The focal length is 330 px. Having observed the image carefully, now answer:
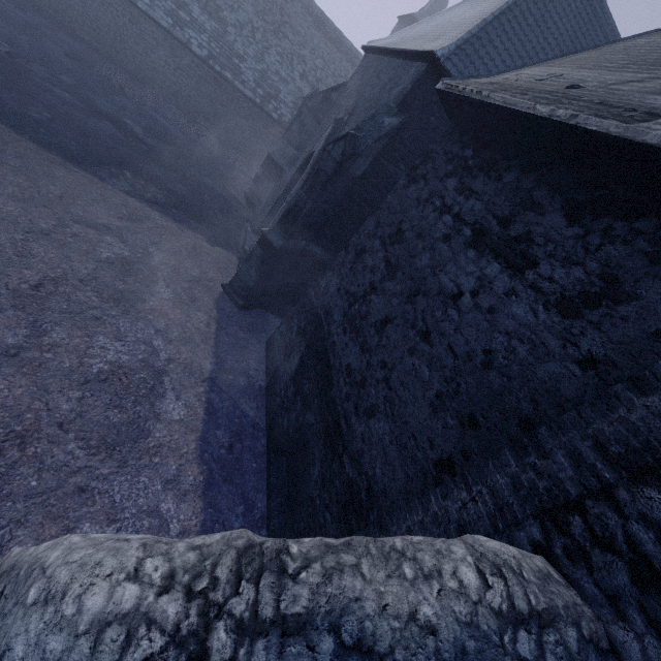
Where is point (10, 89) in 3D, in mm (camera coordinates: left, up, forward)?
(9483, 7154, 9805)

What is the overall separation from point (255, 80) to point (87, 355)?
20.0 meters

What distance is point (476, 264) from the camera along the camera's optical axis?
170 inches

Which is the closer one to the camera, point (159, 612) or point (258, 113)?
point (159, 612)

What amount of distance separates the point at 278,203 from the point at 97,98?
8.40 m

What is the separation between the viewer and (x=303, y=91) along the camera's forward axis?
20828 mm

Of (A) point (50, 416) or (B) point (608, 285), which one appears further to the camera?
(A) point (50, 416)

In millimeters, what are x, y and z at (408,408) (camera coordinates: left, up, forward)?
(-1016, -1016, 4305)

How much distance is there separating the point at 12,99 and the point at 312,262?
32.2ft

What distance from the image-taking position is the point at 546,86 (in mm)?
4625

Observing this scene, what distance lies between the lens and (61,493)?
14.5ft

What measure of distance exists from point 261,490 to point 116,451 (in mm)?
2606

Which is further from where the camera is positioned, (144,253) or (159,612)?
(144,253)

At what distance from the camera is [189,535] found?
5047 millimetres

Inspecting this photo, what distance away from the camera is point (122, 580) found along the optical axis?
58.4 inches

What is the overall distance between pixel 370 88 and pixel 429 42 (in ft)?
6.97

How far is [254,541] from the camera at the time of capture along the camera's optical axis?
1.78 m

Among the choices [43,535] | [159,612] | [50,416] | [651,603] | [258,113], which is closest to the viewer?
[159,612]

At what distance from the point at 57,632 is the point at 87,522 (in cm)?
395

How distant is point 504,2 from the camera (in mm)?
7945

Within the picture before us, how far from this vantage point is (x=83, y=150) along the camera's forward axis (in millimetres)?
10078

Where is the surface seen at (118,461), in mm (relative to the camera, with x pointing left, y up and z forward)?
(3279, -2018, 5105)

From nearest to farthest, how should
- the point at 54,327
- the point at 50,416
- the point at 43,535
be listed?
1. the point at 43,535
2. the point at 50,416
3. the point at 54,327
